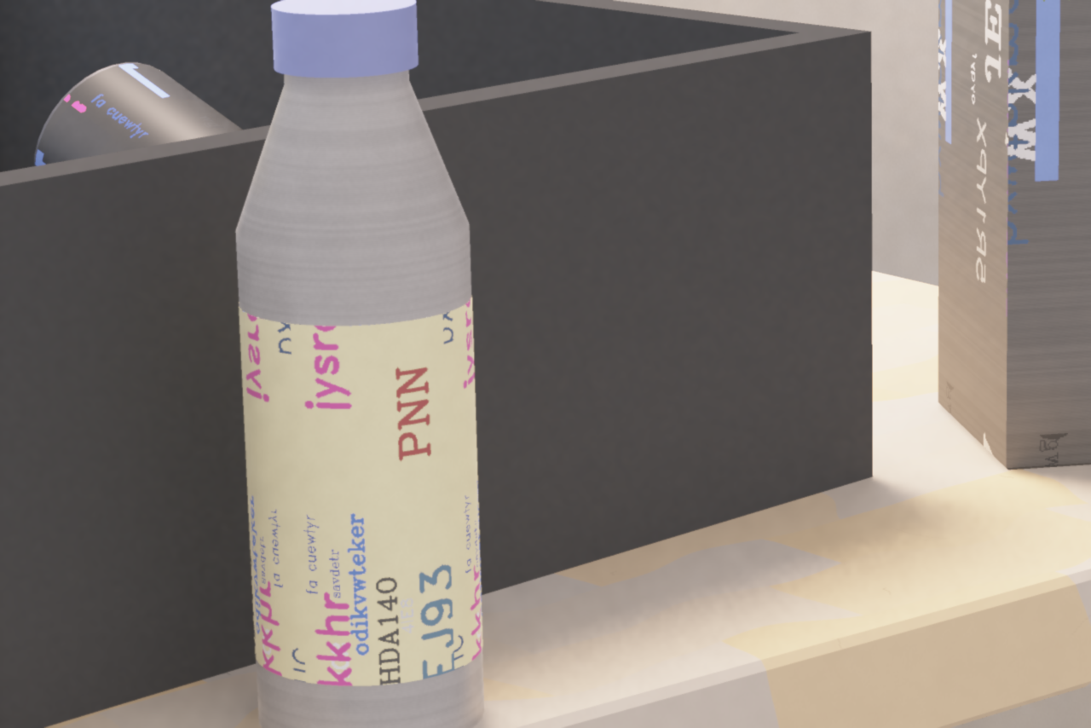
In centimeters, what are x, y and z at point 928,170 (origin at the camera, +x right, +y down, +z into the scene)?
(14.0, -7.1, 128.8)

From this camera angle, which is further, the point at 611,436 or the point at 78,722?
the point at 611,436

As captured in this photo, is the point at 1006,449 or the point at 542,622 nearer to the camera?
the point at 542,622

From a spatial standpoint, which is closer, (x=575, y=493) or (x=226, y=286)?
(x=226, y=286)

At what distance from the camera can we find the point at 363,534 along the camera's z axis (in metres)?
0.731

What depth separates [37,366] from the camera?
2.449 feet

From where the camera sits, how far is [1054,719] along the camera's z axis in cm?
128.1

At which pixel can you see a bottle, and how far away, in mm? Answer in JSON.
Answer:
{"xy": [359, 389], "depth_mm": 723}

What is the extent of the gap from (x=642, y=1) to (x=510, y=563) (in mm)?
590

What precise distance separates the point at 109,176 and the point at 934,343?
0.398 meters

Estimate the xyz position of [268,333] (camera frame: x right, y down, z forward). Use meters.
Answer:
(-0.057, -0.006, 0.727)

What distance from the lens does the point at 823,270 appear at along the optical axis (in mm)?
914

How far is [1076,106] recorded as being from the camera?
36.28 inches

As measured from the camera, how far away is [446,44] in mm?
1016

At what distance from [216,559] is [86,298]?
0.238 feet

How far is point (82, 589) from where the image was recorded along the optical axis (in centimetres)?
76.4

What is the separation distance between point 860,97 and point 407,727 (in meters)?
0.250

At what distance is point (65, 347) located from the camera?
751 millimetres
